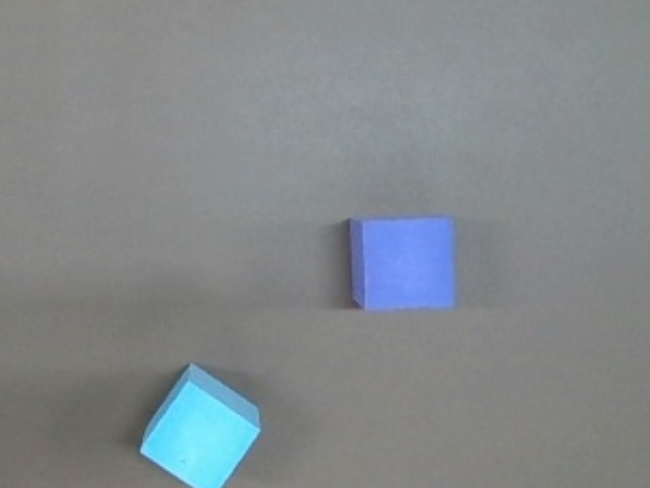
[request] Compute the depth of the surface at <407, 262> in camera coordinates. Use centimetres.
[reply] Approx. 56.3 cm
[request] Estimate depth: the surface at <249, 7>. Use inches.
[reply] Approx. 23.6 in
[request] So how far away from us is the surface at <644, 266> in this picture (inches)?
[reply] Approx. 25.4 in
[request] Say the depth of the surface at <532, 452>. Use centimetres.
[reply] Approx. 64.5 cm
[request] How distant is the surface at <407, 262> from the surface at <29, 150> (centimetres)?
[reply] Approx. 28.0 cm
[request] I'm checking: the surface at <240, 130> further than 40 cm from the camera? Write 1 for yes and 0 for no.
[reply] 1
